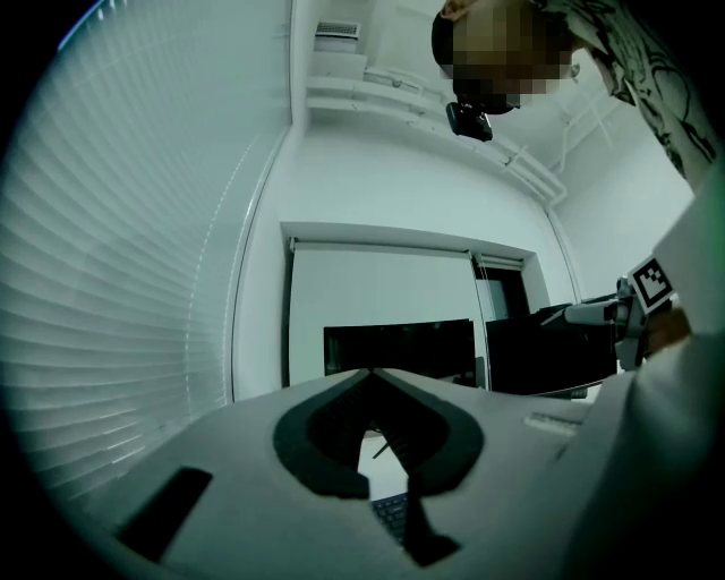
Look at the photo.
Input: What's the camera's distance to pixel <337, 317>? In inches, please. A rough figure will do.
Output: 35 inches
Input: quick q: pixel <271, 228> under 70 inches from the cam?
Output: Yes
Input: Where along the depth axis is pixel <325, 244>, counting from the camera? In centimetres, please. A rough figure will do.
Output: 99 centimetres
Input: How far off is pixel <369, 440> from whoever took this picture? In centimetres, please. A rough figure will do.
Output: 54 centimetres
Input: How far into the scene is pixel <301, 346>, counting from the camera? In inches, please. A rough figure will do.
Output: 32 inches
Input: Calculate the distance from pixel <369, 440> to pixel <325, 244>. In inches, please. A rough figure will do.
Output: 39 inches
